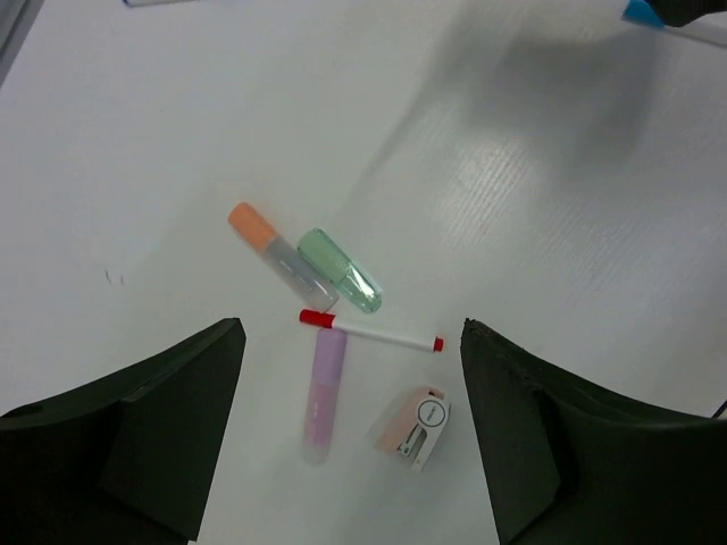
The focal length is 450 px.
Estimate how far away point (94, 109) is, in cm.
42.9
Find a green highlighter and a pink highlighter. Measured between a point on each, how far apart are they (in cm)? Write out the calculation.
Green highlighter: pixel (322, 252), depth ≈ 36.9 cm
Pink highlighter: pixel (332, 340), depth ≈ 37.4 cm
Offset in the image plane ≈ 7.4 cm
Depth offset = 37.4 - 36.9 = 0.5 cm
Total distance = sqrt(offset in the image plane^2 + depth offset^2) = sqrt(7.4^2 + 0.5^2) = 7.4 cm
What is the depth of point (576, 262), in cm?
33.7
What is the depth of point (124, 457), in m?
0.079
